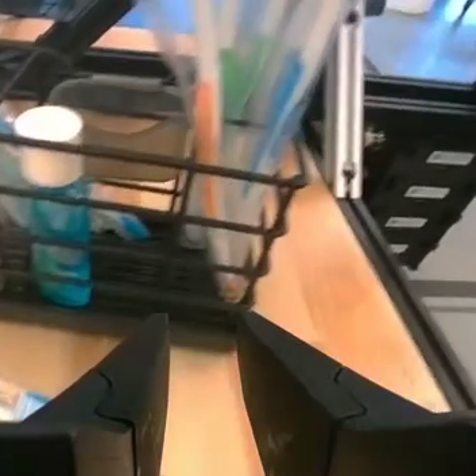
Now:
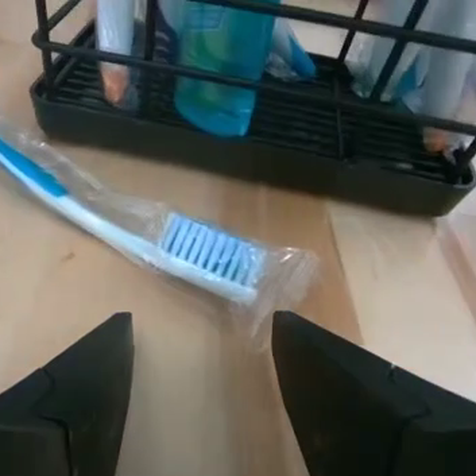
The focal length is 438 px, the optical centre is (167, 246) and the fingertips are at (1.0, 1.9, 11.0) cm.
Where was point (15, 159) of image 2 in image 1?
out of view
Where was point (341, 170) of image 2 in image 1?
[162, 322]
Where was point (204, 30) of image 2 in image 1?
[45, 247]
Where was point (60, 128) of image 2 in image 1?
out of view
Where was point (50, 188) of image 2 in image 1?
out of view
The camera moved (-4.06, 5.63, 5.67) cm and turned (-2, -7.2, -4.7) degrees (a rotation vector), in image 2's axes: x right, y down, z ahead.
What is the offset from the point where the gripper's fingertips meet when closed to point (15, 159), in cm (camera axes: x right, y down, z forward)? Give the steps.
Match in image 1: out of view, so can't triangulate
Depth by eye ≈ 14.4 cm
Right of the camera = (x - centre x) × depth / focal length = (15 - 167) × 14.4 / 438 = -5.0 cm
Down from the camera = (y - centre y) × depth / focal length = (159 - 246) × 14.4 / 438 = -2.9 cm
From the fingertips = (right, down, depth) - fingertips = (-5.0, -2.9, 14.4) - (1.0, 1.9, 11.0) = (-6.0, -4.8, 3.4) cm
Between the fingers? no
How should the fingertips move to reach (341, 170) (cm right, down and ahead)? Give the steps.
Match in image 1: (162, 322)
Lens distortion: small
Without the rotation = (162, 322) rotated by (2, 7.2, 4.7) degrees = (211, 308)
Parallax in y = 308 - 170 = 138 px
Pixels from centre = 308 - 246 = 62 px
Depth = (focal length × move down - pixels from centre × move ahead) / parallax = (438 × 5.63 - 62 × 5.67) / 138 = (2465.94 - 351.54) / 138 = 2114.4 / 138 = 15.3 cm
Right of the camera = (x - centre x) × depth / focal length = (341 - 167) × 15.3 / 438 = 6.1 cm
Down from the camera = (y - centre y) × depth / focal length = (170 - 246) × 15.3 / 438 = -2.7 cm
From the fingertips = (right, down, depth) - fingertips = (6.1, -2.7, 15.3) - (1.0, 1.9, 11.0) = (5.1, -4.6, 4.3) cm
Between the fingers? no
